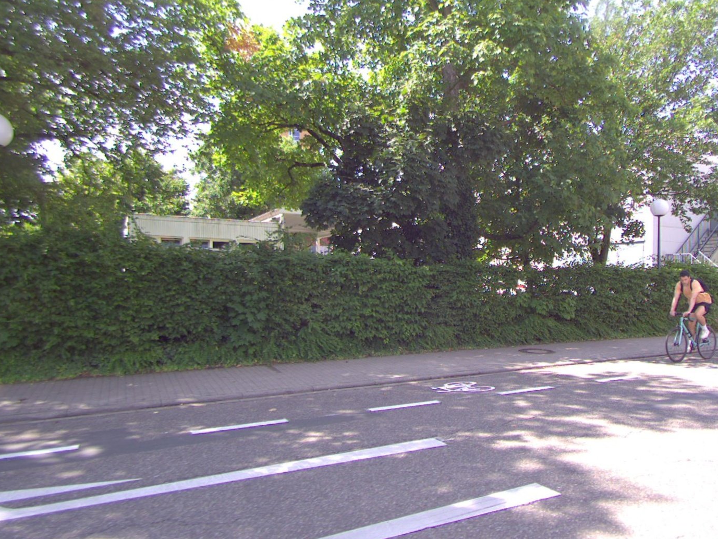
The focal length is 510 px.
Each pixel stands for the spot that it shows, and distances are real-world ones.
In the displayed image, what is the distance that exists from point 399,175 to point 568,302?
5696 millimetres

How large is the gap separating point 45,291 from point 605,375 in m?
8.66

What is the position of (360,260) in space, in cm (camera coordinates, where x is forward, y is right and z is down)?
(1027, 4, -18)

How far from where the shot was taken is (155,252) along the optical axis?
8.86m

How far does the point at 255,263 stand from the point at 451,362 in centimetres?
389

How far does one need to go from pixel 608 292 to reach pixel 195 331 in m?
10.5

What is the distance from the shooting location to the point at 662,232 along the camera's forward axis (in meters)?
25.8

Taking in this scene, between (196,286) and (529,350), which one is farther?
(529,350)

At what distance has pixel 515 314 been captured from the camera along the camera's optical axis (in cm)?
1239

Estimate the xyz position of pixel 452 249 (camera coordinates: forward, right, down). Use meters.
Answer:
(13.89, 2.57, -0.54)

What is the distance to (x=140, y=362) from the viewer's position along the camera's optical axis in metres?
8.77

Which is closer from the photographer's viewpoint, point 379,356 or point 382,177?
point 379,356

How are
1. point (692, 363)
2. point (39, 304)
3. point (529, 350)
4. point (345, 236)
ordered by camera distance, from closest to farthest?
point (39, 304) → point (692, 363) → point (529, 350) → point (345, 236)

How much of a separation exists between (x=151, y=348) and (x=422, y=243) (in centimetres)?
642

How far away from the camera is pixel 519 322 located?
39.9 feet

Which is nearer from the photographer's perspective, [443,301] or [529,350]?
[529,350]

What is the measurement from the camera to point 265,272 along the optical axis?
9563 mm

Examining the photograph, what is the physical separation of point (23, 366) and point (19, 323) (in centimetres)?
60

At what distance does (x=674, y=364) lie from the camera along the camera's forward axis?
8720 millimetres

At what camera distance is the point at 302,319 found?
10503mm

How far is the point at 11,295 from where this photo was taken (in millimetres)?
7912

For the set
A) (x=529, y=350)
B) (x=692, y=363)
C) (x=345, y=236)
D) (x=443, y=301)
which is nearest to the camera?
(x=692, y=363)

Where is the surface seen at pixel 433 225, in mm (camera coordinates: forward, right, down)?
(12078, 1775, -1013)
